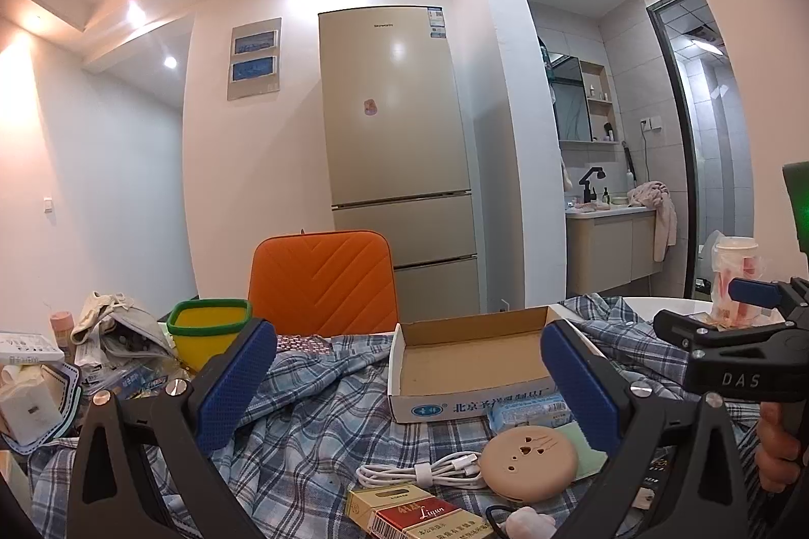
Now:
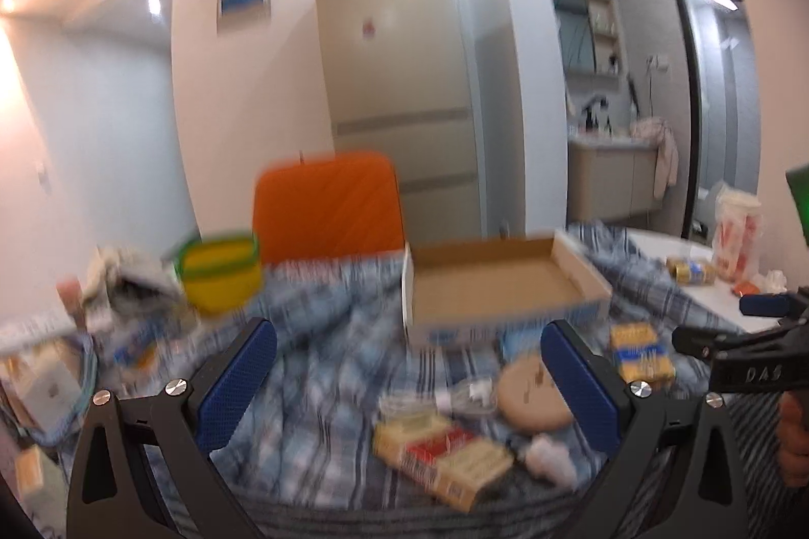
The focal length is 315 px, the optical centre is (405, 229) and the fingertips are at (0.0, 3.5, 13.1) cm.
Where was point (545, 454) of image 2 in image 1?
[529, 523]
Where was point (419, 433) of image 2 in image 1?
[394, 501]
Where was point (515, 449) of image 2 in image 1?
[498, 519]
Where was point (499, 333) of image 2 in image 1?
[486, 407]
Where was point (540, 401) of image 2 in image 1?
[526, 469]
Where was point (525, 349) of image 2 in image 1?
[513, 421]
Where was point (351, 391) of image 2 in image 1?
[330, 457]
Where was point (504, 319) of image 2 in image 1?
[493, 394]
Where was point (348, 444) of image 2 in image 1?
[323, 506]
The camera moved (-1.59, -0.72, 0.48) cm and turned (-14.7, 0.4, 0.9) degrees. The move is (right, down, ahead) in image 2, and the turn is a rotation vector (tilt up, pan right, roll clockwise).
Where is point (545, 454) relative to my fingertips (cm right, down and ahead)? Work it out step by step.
Same point in image 1: (529, 523)
Lens distortion: too large to triangulate
Estimated depth ≈ 15.3 cm
Right of the camera ≈ 9.3 cm
Down from the camera ≈ 15.0 cm
Offset = (right, down, depth) - fingertips = (9.3, 15.0, 15.3) - (0.0, 3.5, 13.1) = (9.3, 11.5, 2.2) cm
If I closed now, would that point be between the fingertips? no
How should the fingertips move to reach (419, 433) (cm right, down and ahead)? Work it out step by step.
Same point in image 1: (394, 501)
Lens distortion: too large to triangulate
Estimated depth ≈ 19.0 cm
Right of the camera ≈ 0.9 cm
Down from the camera ≈ 14.6 cm
Offset = (right, down, depth) - fingertips = (0.9, 14.6, 19.0) - (0.0, 3.5, 13.1) = (0.9, 11.1, 5.9) cm
If I closed now, would that point be between the fingertips? no
